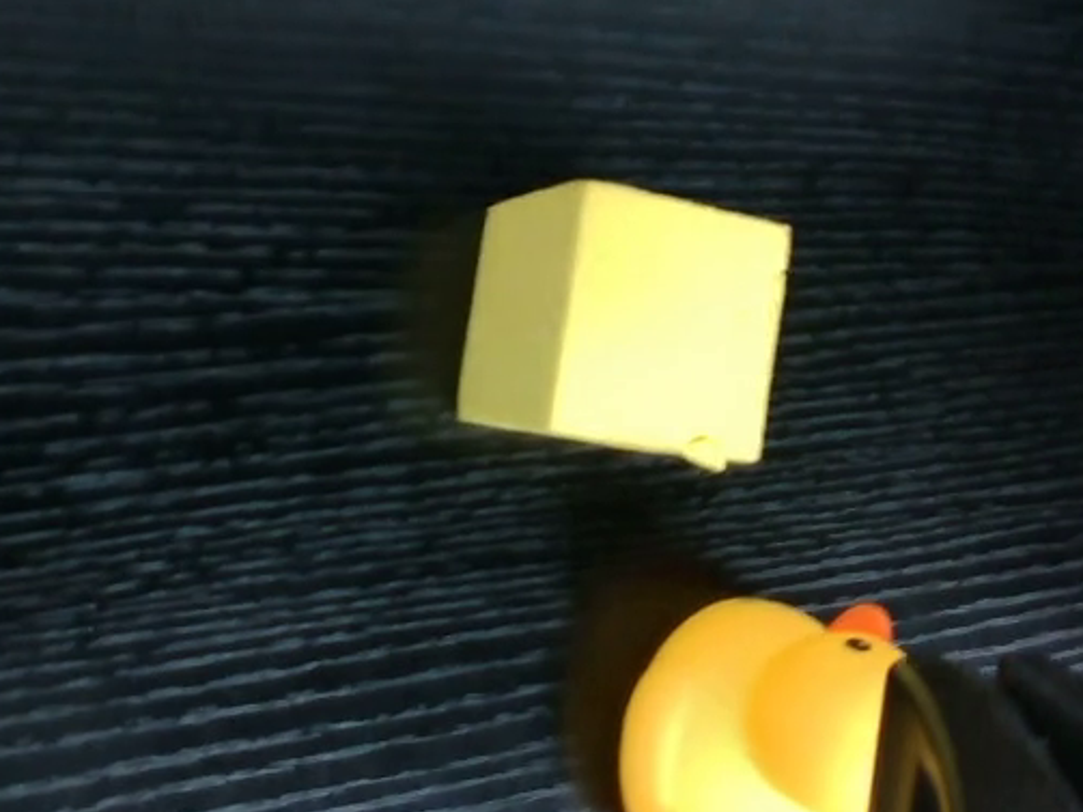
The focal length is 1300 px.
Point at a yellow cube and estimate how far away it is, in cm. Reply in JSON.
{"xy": [625, 324], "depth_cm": 18.6}
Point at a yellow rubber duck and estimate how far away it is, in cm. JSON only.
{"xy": [743, 776], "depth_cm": 20.5}
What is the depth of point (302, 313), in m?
0.21
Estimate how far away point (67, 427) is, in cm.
19.2
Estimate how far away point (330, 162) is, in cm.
20.7
